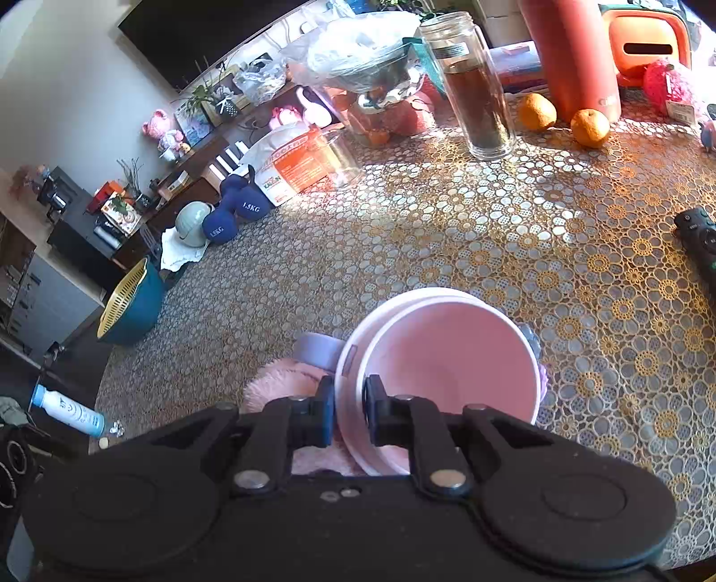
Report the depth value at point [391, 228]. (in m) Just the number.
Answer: 0.362
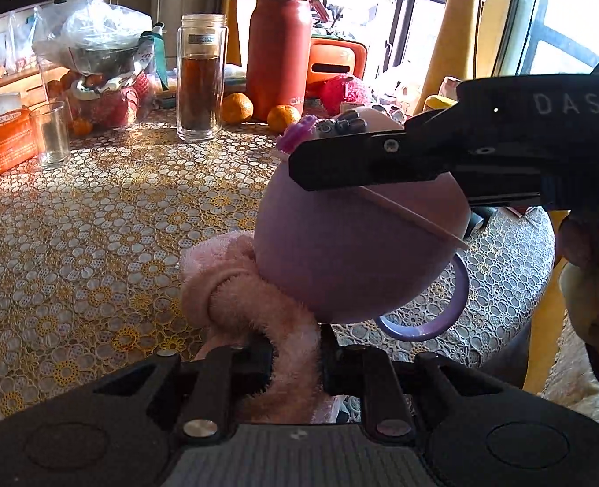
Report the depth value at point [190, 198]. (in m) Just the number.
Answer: 0.316
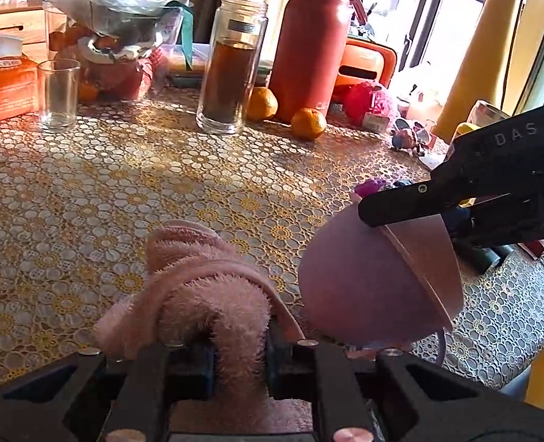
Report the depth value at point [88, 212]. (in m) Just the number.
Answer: 0.304
